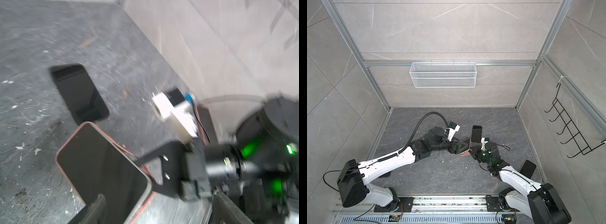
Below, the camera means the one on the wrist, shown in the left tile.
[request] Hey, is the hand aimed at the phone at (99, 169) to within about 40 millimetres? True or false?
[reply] False
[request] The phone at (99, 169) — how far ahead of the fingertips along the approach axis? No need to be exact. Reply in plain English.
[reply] Along the tool axis, the phone at (99, 169) sits beyond the tool tip by 72 millimetres.
